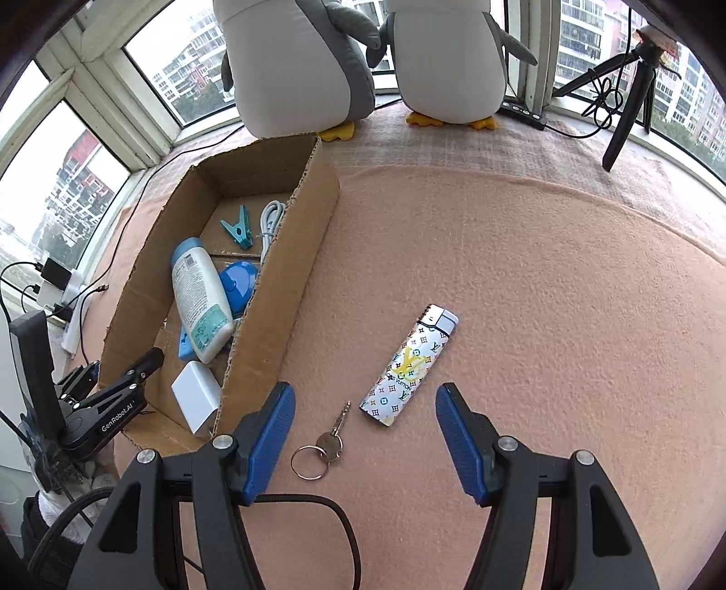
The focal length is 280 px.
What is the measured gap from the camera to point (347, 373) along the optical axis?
0.184 meters

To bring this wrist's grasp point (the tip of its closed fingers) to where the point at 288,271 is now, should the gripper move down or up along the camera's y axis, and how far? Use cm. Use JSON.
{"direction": "up", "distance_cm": 6.2}

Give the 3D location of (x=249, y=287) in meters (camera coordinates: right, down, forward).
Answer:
(-0.091, -0.018, 0.204)

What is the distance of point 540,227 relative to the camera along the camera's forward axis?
0.633 feet

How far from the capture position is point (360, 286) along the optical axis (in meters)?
0.206

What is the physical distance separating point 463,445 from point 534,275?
156 millimetres

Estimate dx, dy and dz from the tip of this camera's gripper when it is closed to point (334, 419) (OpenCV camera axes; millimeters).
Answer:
(-22, 35, 44)

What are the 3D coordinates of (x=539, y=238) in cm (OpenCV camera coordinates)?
(14.0, -5.8, 19.0)

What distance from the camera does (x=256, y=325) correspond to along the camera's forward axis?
0.149 metres

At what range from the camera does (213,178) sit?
251 millimetres

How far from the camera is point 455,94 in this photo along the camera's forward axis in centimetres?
21.6

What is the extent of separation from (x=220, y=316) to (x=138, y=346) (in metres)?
0.133

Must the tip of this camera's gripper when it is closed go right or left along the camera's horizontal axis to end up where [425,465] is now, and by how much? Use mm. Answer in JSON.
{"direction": "right", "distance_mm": 36}

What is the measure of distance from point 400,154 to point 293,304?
0.189 metres

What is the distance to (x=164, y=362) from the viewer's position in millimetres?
212

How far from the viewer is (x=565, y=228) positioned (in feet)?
0.616

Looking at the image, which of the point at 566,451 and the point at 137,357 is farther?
the point at 137,357

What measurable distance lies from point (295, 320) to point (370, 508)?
14.4 cm

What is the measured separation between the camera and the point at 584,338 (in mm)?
154

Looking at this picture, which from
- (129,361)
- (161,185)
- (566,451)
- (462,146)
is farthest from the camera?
(161,185)

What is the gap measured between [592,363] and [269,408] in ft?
0.661

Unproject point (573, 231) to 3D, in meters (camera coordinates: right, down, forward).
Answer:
(0.178, -0.068, 0.184)

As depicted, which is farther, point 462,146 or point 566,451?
point 462,146

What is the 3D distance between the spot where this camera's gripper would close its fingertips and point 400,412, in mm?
51

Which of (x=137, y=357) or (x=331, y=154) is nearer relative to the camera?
(x=137, y=357)

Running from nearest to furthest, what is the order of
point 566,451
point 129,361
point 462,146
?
point 566,451 < point 129,361 < point 462,146

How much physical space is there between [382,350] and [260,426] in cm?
11.4
